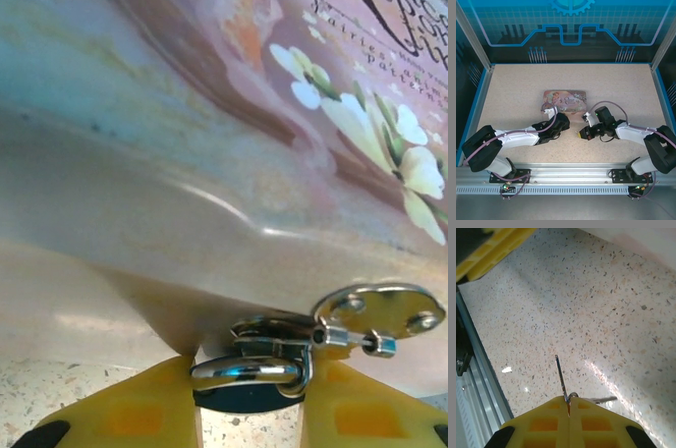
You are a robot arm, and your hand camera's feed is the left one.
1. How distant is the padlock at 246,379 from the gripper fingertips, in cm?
Measured at the fingertips, my distance to the padlock at 246,379 is 2.5 cm.
